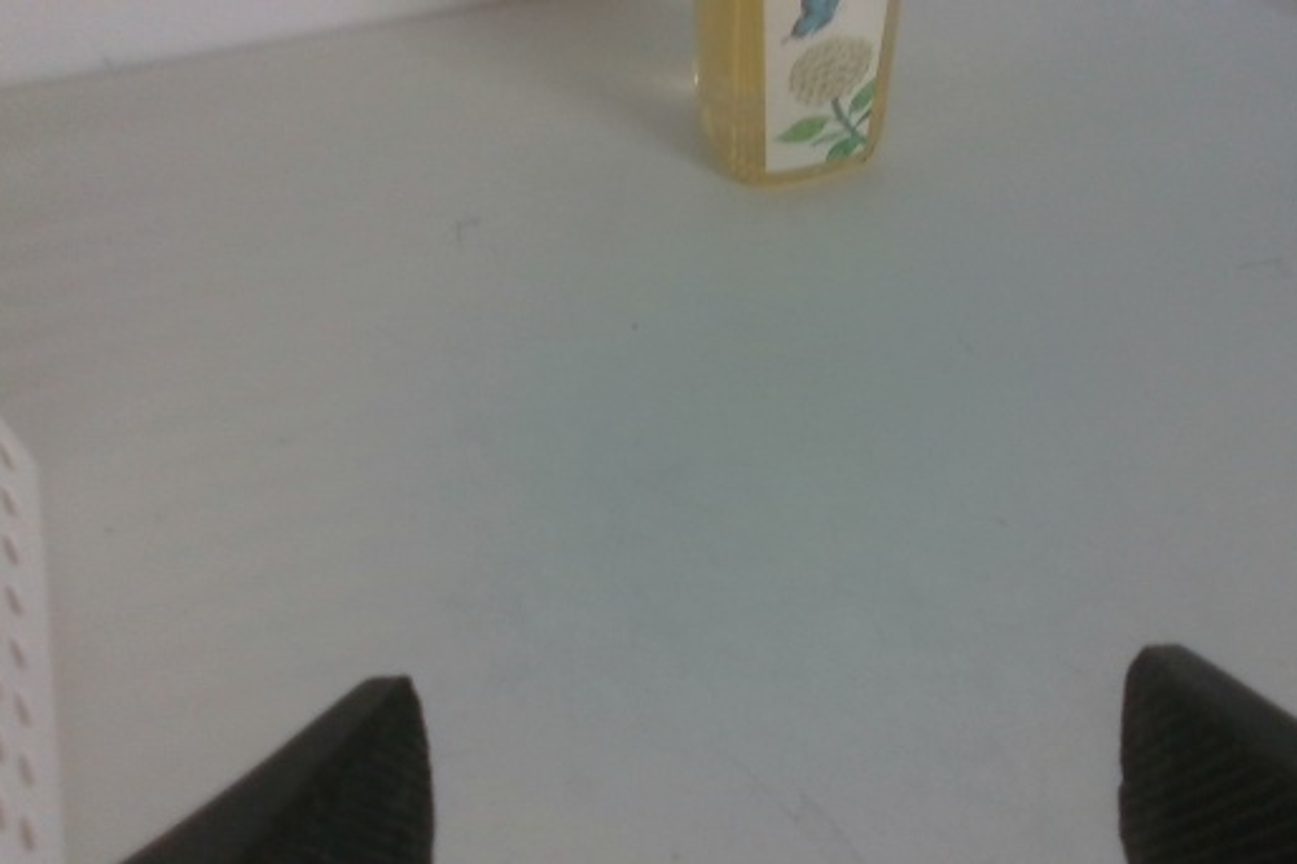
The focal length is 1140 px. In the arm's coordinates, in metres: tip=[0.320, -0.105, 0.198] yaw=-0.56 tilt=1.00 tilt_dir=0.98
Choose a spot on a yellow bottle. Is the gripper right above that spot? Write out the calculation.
Yellow bottle: at (799, 91)
Where the gripper would land: below the picture
Gap right in the picture ≈ 0.021 m
Gap up in the picture ≈ 0.264 m
Picture right, in the arm's axes = (cos(yaw), sin(yaw)) = (cos(-0.56), sin(-0.56)) = (0.847, -0.531)
Picture up, in the arm's axes = (-sin(yaw), cos(yaw)) = (0.531, 0.847)
Move = gap right * picture right + gap up * picture up = 0.021 * (0.847, -0.531) + 0.264 * (0.531, 0.847) = (0.158, 0.212) m
Goal = tip + move = (0.320, -0.105) + (0.158, 0.212) = (0.478, 0.107) m
Length of the move = sqrt(0.158^2 + 0.212^2) = 0.264 m
Lined up (within 0.02 m)? 0.264 >= 0.02, so no
